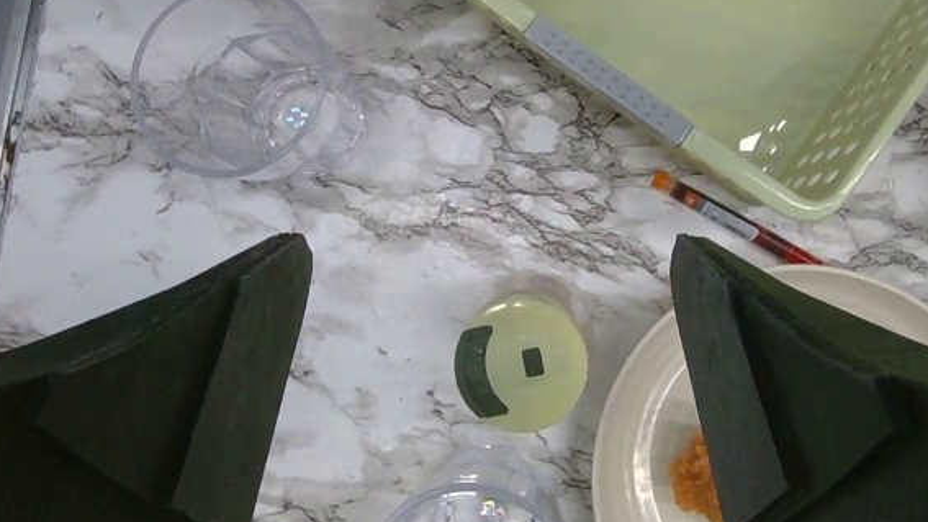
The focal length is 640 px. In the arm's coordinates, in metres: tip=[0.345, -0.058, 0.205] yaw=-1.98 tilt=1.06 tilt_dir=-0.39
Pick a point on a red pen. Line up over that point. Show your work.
Red pen: pixel (678, 190)
Going straight down, the gripper lands at: (517, 271)
Error right in the image ≈ 0.084 m
Error up in the image ≈ 0.041 m
Image right, in the arm's axes = (cos(yaw), sin(yaw)) = (cos(-1.98), sin(-1.98)) = (-0.398, -0.917)
Image up, in the arm's axes = (-sin(yaw), cos(yaw)) = (0.917, -0.398)
Move = error right · image right + error up · image up = 0.084 · (-0.398, -0.917) + 0.041 · (0.917, -0.398) = (0.004, -0.093) m
New position = tip + move = (0.345, -0.058) + (0.004, -0.093) = (0.349, -0.151) m
Distance to move = √(0.004² + (-0.093)²) = 0.093 m
Already lined up (within 0.02 m)? 0.093 ≥ 0.02, so no
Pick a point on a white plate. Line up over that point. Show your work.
White plate: pixel (648, 424)
Going straight down, the gripper lands at: (517, 271)
Error right in the image ≈ 0.066 m
Error up in the image ≈ -0.076 m
Image right, in the arm's axes = (cos(yaw), sin(yaw)) = (cos(-1.98), sin(-1.98)) = (-0.398, -0.917)
Image up, in the arm's axes = (-sin(yaw), cos(yaw)) = (0.917, -0.398)
Move = error right · image right + error up · image up = 0.066 · (-0.398, -0.917) + (-0.076) · (0.917, -0.398) = (-0.096, -0.030) m
New position = tip + move = (0.345, -0.058) + (-0.096, -0.030) = (0.249, -0.088) m
Distance to move = √((-0.096)² + (-0.030)²) = 0.101 m
Already lined up (within 0.02 m)? 0.101 ≥ 0.02, so no
